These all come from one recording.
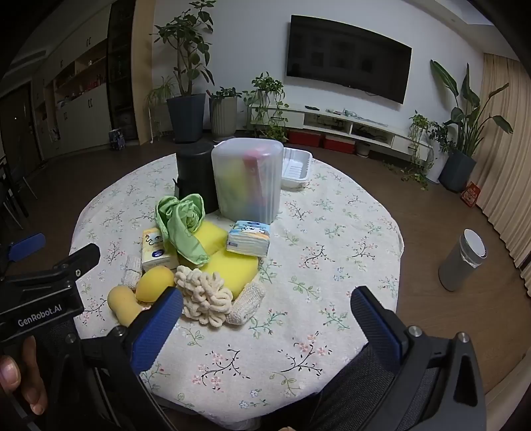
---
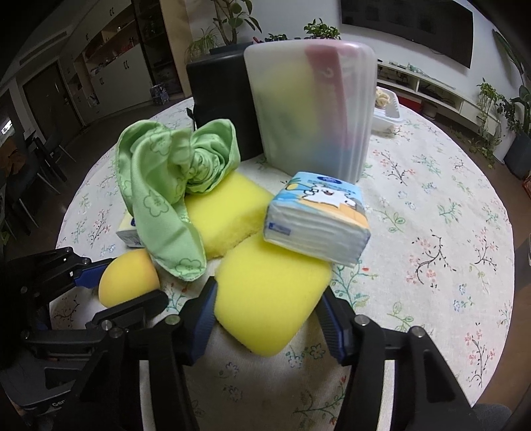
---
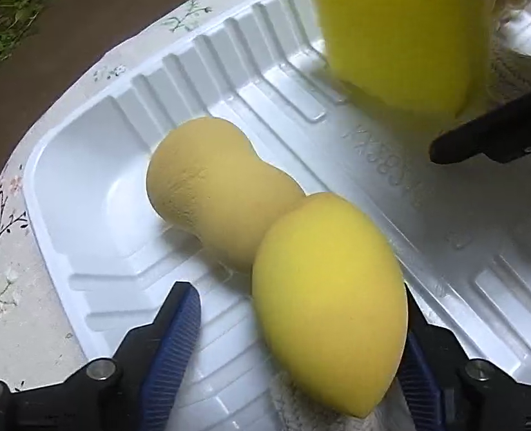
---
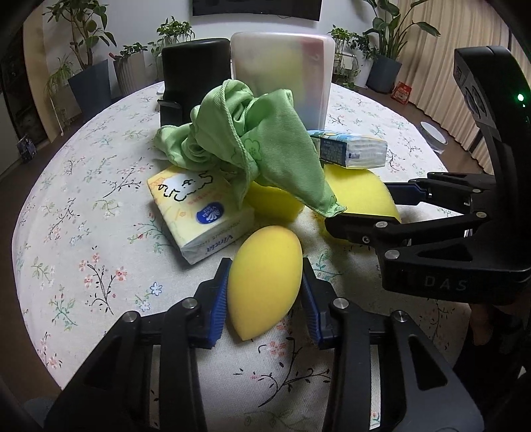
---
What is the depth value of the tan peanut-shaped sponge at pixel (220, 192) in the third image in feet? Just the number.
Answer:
0.4
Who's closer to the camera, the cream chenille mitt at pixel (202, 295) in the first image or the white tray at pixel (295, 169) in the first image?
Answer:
cream chenille mitt
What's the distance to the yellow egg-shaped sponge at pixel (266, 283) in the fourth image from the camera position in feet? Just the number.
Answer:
0.3
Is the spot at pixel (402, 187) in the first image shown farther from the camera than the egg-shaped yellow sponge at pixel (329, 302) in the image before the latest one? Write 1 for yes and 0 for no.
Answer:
1
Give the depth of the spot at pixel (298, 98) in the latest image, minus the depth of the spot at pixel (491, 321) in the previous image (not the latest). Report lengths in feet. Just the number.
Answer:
0.2
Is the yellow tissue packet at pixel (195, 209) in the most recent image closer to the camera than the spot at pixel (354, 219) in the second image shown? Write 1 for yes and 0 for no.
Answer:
0
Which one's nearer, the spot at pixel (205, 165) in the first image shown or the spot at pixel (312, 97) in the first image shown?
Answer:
spot at pixel (205, 165) in the first image shown
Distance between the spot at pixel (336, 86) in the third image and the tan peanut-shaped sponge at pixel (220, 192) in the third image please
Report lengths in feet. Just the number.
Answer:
0.3
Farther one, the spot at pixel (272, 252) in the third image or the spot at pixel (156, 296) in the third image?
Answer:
spot at pixel (156, 296) in the third image
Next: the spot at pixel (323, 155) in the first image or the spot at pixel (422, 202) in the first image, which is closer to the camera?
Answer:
spot at pixel (422, 202) in the first image
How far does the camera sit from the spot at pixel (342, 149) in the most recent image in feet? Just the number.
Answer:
0.5
